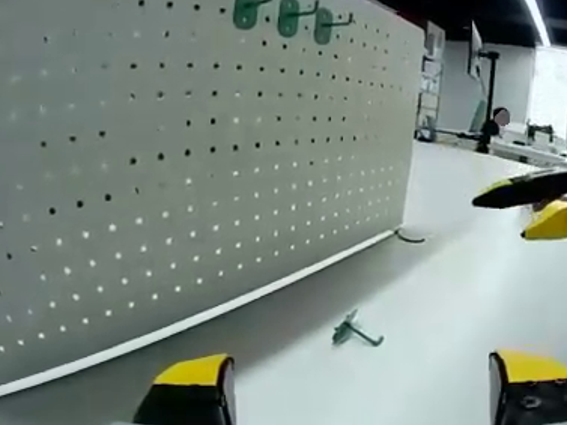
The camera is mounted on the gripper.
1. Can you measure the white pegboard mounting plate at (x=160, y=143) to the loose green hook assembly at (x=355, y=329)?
Approx. 258 mm.
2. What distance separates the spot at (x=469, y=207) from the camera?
Approx. 696 mm.
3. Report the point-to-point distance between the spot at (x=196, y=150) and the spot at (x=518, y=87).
Approx. 5716 mm.
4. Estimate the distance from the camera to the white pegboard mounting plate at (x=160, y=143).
Approx. 254 mm.
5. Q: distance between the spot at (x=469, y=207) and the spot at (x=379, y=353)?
Approx. 577 mm.
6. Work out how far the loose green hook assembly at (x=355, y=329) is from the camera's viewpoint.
Approx. 308 mm.
